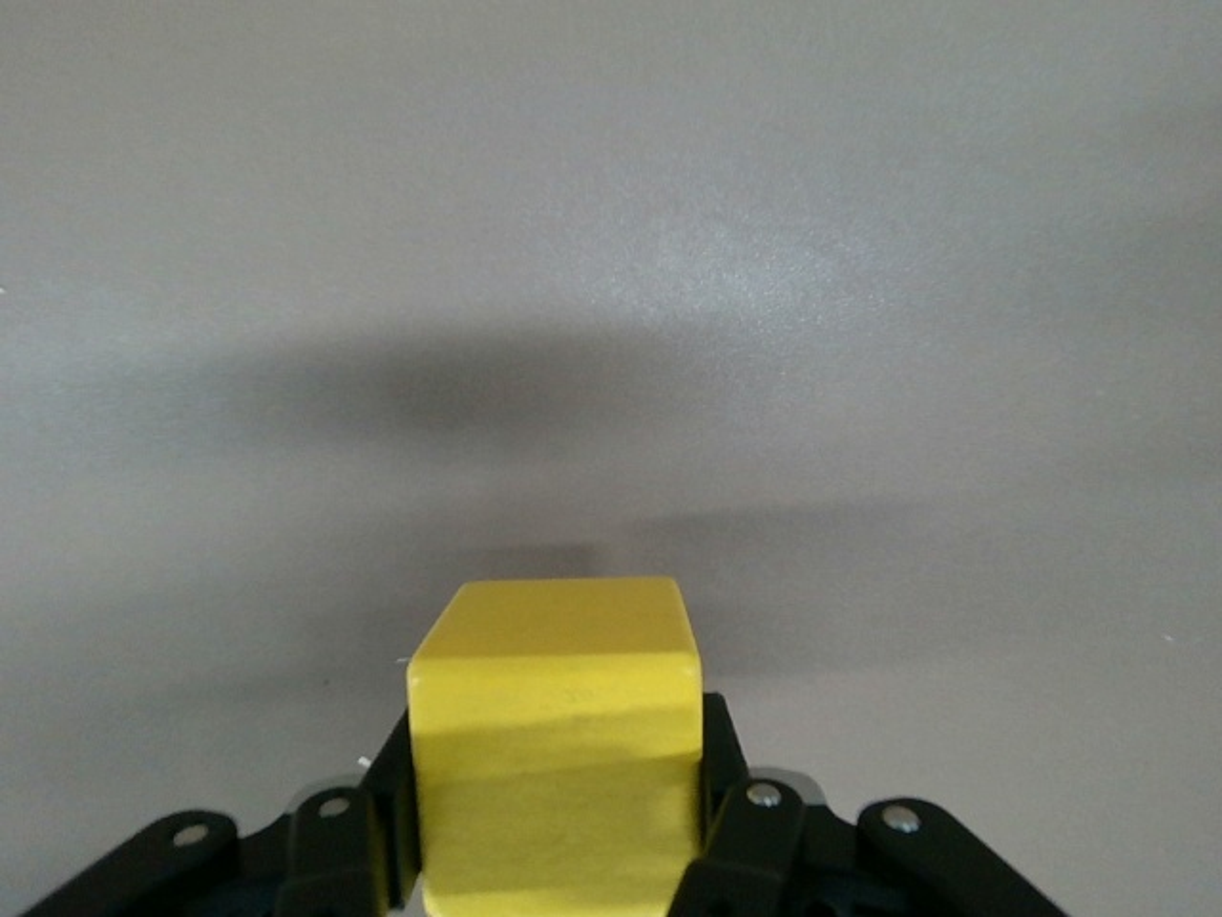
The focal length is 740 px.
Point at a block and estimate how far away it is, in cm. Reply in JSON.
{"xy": [554, 688], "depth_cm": 12.5}
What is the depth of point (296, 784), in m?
0.232
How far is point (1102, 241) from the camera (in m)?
0.209
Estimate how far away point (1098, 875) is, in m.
0.241
